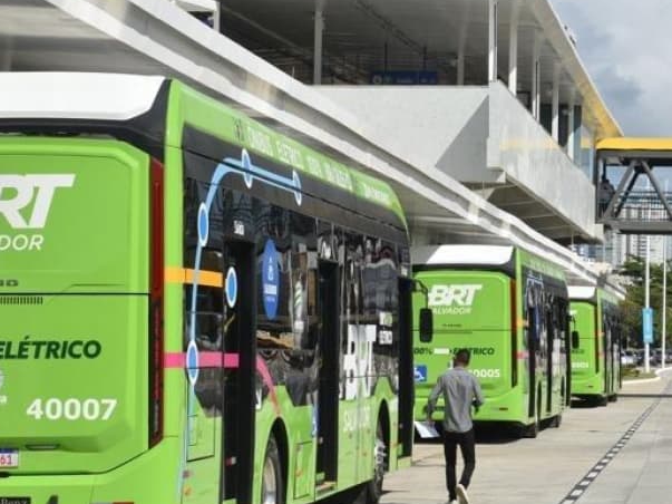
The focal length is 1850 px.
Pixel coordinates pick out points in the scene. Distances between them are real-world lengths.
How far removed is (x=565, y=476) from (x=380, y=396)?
5.33 metres

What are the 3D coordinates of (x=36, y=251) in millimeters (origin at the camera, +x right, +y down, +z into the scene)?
(-1920, -4, 11975)

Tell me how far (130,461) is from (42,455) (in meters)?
0.58

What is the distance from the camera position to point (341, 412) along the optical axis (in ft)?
56.9

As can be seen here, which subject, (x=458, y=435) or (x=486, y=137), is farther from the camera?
(x=486, y=137)

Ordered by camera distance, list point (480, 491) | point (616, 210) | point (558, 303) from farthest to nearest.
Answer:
point (616, 210)
point (558, 303)
point (480, 491)

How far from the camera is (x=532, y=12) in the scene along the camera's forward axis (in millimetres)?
43059

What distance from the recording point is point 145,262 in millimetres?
11906

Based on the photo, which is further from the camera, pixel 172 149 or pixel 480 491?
pixel 480 491

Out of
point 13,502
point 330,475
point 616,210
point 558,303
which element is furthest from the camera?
point 616,210

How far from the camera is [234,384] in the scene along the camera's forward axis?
13747 millimetres

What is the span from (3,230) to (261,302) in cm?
274

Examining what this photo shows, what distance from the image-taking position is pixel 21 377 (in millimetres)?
11951

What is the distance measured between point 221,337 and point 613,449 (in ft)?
59.2

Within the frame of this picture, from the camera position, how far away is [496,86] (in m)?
40.6

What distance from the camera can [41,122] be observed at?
12.2 meters

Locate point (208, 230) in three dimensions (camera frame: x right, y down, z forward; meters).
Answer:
(-0.87, -0.15, 12.72)

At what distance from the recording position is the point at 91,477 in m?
11.8

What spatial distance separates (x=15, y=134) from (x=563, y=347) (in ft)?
94.9

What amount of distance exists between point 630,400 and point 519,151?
18.8 meters

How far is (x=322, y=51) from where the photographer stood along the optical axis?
47059 millimetres

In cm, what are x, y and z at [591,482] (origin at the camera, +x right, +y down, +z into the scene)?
(318, 287, 2291)

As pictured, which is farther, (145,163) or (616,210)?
(616,210)
